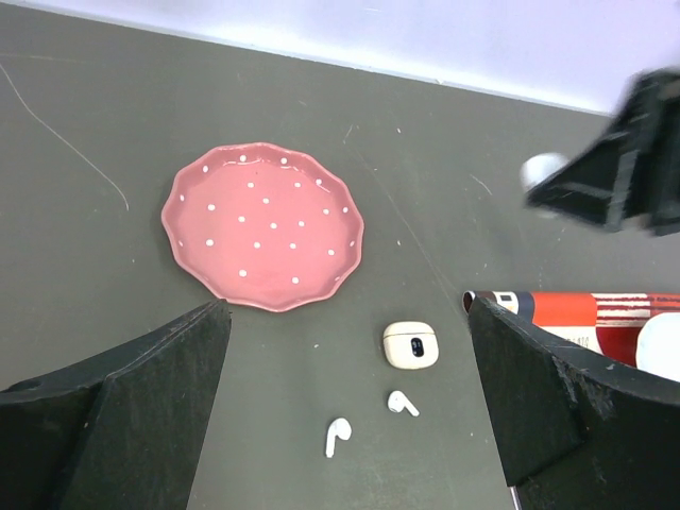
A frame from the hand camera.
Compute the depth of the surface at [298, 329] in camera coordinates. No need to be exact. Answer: 388 millimeters.
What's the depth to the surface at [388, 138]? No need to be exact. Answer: 561 millimeters.
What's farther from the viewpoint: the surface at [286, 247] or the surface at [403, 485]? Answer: The surface at [286, 247].
